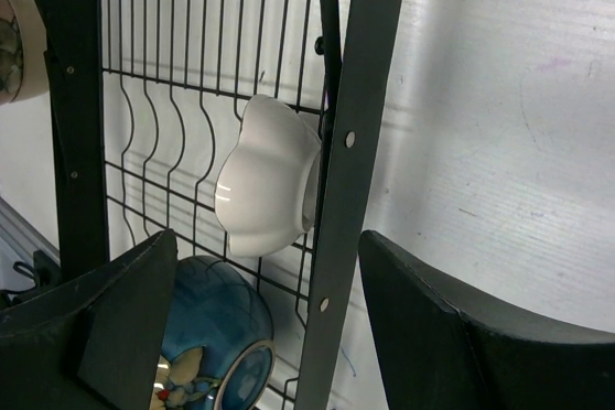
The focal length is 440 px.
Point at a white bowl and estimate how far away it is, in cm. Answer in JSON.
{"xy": [262, 181], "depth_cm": 23.4}
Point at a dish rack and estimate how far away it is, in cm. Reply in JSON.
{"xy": [351, 137], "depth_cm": 21.8}
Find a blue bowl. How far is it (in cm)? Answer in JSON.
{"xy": [213, 346], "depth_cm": 26.4}
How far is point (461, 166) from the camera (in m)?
0.239
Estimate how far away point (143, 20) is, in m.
0.370
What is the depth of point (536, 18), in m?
0.203
